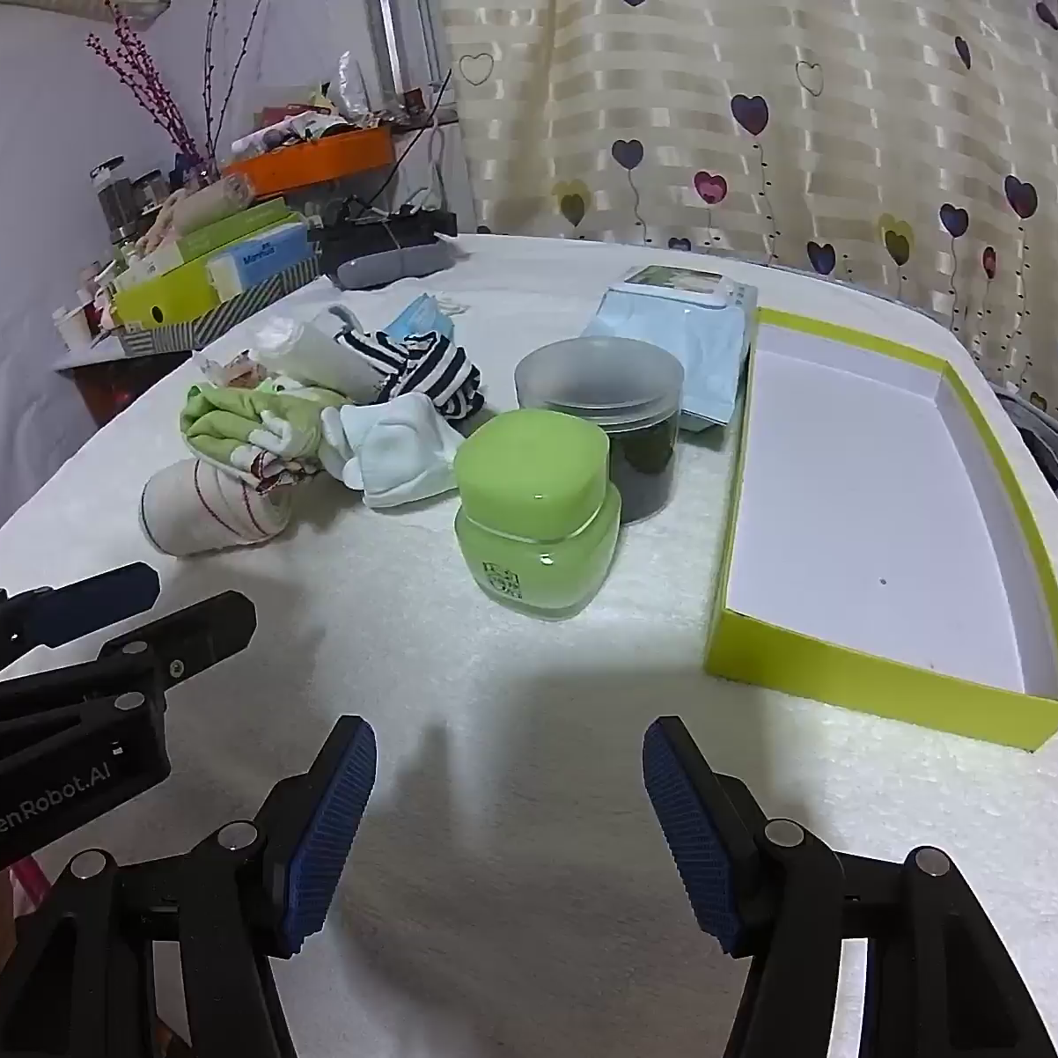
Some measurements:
In terms of depth, which comes first from the camera: the white mitten near x=399, y=459 or the green jar near x=535, y=520?
Pretty sure it's the green jar.
Please compare the black-and-white striped cloth near x=434, y=375 and the frosted lid near x=610, y=415 and say which is nearer to the camera.
The frosted lid, by the look of it.
Estimate depth: the shallow lime box near x=878, y=503. In cm, please. Round it.
Its depth is about 22 cm.
What gripper opening do I need for the green jar near x=535, y=520? In cm, please. Round it.
Around 6 cm across.
How far is it from the frosted lid near x=610, y=415 over to the black-and-white striped cloth near x=434, y=375? In cm, please. Round it.
Just about 9 cm.
